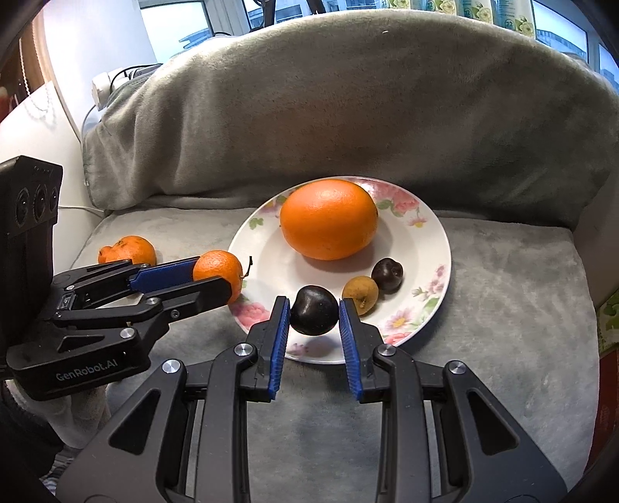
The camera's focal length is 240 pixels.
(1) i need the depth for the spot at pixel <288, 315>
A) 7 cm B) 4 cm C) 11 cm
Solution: C) 11 cm
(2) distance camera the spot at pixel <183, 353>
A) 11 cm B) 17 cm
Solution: B) 17 cm
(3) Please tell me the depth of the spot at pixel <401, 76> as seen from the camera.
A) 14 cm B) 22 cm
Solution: A) 14 cm
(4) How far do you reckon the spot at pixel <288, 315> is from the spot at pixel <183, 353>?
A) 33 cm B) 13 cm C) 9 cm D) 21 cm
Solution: B) 13 cm
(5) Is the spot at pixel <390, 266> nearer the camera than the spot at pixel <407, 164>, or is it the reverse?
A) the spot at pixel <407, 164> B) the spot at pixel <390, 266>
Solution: B) the spot at pixel <390, 266>
